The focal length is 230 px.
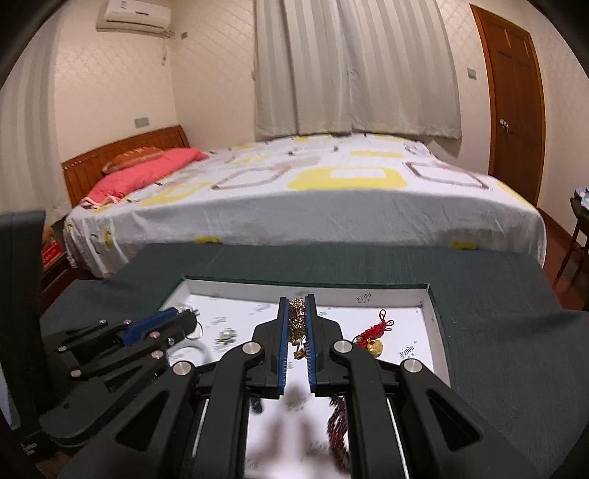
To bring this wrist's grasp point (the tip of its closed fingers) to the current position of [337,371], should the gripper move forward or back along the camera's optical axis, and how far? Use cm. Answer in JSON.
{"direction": "back", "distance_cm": 6.0}

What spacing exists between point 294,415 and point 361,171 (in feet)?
1.702

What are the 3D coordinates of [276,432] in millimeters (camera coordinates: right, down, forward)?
(-17, 155, 143)

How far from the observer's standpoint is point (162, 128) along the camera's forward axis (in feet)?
5.331

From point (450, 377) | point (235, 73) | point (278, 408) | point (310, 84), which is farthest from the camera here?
point (235, 73)

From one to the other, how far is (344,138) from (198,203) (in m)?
1.247

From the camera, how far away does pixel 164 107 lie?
158.9 cm

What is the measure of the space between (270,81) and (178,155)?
3.022ft

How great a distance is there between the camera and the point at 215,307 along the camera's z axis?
0.931ft

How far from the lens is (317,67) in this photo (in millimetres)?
1283

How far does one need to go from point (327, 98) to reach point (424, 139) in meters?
0.814

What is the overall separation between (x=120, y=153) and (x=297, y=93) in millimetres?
1439

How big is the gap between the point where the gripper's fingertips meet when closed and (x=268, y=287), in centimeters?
14.7

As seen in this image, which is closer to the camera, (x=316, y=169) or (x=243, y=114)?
(x=316, y=169)

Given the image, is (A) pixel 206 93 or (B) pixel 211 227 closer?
(B) pixel 211 227

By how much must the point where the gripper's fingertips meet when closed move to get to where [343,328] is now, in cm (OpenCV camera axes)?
(4.9, 5.1, 10.3)

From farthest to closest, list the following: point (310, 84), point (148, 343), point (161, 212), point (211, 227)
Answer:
point (310, 84) → point (161, 212) → point (211, 227) → point (148, 343)

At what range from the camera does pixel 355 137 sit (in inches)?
54.82

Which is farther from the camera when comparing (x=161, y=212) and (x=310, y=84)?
(x=310, y=84)

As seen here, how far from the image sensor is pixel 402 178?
44.5 cm

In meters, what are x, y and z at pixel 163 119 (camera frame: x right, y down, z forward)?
(-1.291, -1.244, 1.631)

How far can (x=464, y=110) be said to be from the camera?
1.178 meters

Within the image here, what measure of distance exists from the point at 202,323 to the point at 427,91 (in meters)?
1.894

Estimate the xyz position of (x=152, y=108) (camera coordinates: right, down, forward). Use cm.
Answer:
(-133.9, -128.7, 145.8)

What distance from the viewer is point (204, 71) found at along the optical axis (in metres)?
1.491

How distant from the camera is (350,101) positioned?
140.1cm

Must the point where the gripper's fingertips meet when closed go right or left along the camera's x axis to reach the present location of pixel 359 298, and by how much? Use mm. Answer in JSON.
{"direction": "right", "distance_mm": 70}
